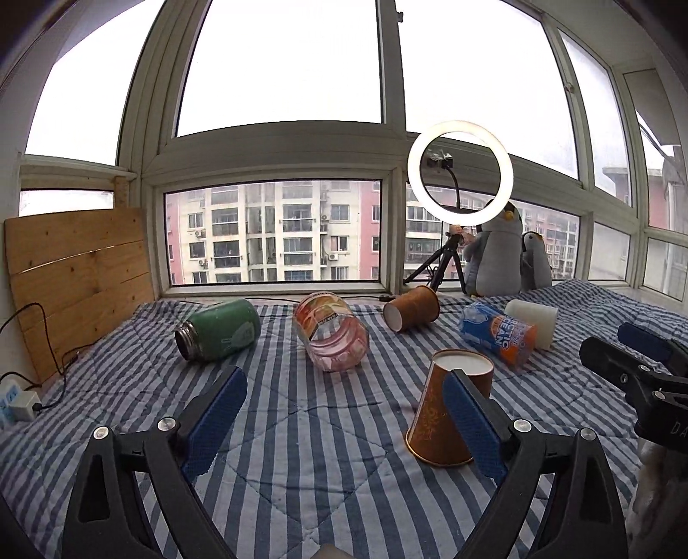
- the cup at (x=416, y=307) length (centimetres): 10.6
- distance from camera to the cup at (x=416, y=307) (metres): 0.451
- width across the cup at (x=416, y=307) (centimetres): 6.2
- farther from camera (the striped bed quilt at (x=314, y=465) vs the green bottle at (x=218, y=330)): green bottle
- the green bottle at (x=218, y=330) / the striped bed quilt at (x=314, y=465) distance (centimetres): 23.0
